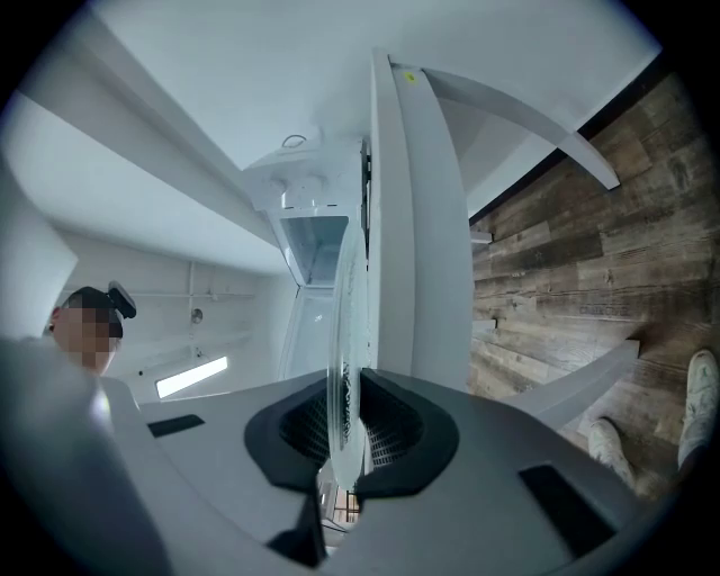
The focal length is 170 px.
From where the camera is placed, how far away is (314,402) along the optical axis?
0.074m

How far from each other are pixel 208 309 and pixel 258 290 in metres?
1.224

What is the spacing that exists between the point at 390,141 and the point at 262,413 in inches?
7.34

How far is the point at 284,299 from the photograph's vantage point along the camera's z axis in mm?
3438

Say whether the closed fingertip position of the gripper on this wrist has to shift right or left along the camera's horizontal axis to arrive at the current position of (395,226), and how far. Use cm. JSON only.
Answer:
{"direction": "right", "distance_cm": 3.2}

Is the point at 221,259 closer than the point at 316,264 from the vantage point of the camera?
No

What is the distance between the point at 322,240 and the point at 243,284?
10.405 feet

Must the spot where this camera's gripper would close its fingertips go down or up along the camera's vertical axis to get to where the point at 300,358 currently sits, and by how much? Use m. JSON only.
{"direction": "down", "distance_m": 0.165}

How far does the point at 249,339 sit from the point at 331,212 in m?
4.085

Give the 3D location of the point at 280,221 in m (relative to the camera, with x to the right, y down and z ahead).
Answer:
(-0.197, -0.164, 0.390)

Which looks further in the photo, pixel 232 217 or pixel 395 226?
pixel 232 217

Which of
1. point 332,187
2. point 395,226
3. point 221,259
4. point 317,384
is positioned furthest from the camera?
point 221,259

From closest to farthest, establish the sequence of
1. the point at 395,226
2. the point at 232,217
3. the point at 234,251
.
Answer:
the point at 395,226, the point at 232,217, the point at 234,251

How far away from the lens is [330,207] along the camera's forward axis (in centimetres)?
36.0

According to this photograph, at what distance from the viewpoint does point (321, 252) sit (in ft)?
2.414

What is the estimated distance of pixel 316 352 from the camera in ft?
1.608

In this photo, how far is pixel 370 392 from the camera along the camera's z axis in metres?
0.090

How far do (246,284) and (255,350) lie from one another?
4.932 ft

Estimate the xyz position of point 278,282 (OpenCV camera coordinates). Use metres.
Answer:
(-1.740, -0.071, 3.455)

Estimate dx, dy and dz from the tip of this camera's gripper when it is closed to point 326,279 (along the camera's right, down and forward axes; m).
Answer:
(-0.116, -0.078, 0.528)

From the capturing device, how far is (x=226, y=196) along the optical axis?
0.686 m

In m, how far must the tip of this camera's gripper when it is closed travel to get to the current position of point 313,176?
0.306

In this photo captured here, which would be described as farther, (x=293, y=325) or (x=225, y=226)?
(x=225, y=226)

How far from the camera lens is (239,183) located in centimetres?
67.7

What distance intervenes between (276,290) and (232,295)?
0.909 meters

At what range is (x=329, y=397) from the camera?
0.084 m

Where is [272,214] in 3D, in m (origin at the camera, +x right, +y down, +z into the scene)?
(-0.210, -0.175, 0.369)
